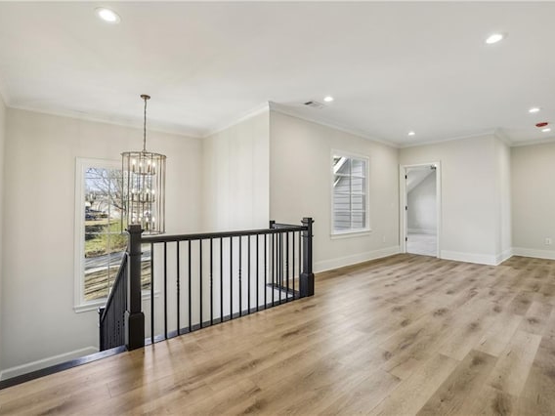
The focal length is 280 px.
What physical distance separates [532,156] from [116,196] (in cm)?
861

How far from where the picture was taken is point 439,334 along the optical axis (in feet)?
8.20

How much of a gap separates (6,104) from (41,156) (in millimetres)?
737

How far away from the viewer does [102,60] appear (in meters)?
2.79

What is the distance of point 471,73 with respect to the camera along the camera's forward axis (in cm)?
313

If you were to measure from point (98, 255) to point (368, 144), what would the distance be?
5.43m

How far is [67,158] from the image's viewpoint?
13.9 feet

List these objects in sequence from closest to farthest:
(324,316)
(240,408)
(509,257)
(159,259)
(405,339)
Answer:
(240,408), (405,339), (324,316), (159,259), (509,257)

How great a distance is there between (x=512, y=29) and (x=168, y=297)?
19.5 ft

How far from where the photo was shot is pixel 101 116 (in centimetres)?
446

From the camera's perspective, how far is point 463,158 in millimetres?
5750

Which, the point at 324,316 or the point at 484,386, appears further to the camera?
the point at 324,316

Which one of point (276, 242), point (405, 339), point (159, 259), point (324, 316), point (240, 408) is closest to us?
point (240, 408)

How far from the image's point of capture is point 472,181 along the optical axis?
5610mm

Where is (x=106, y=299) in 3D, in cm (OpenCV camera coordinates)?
(-282, 150, 459)

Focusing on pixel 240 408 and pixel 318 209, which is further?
pixel 318 209

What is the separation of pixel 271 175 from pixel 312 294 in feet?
5.74

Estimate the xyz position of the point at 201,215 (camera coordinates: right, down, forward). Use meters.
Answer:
(-1.53, 0.15, 5.66)

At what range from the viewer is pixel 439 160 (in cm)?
610

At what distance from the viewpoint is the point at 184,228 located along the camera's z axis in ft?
17.8

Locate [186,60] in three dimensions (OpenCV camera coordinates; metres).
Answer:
(-0.92, -1.49, 2.82)

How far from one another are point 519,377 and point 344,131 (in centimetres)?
427

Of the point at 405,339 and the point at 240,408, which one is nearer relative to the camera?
the point at 240,408
